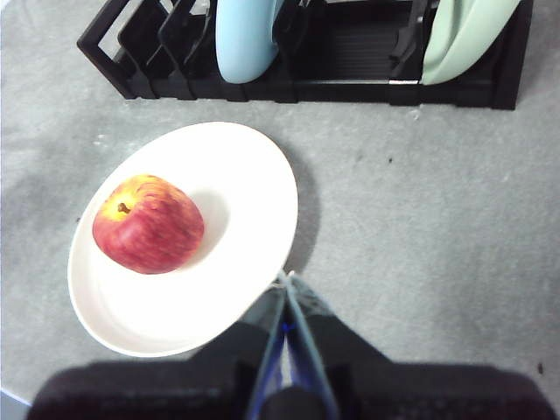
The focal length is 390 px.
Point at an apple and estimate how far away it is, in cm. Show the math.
Position in the image: (149, 227)
Opposite edges: (111, 195), (187, 259)
Size in pixels = √((187 − 111)² + (259 − 195)²) = 99 px
Actual size ≈ 7.2 cm
Depth = focal length × actual size ÷ size in pixels = 390 × 7.2 ÷ 99 = 28.4 cm
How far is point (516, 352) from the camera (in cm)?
22.0
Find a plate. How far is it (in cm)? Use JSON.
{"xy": [226, 165], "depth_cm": 34.6}
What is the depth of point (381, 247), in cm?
27.6
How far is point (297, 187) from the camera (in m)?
0.324
